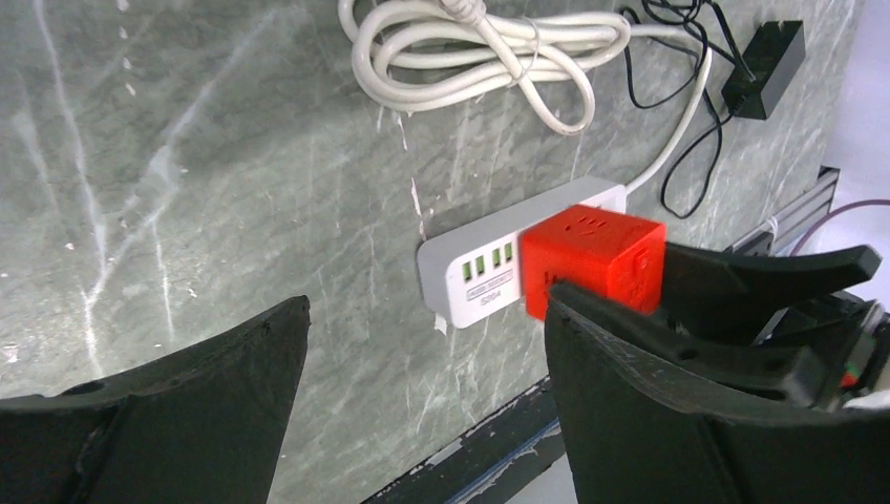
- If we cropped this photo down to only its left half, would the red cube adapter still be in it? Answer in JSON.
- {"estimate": "no"}
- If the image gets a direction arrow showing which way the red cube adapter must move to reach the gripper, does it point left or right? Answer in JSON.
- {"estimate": "left"}
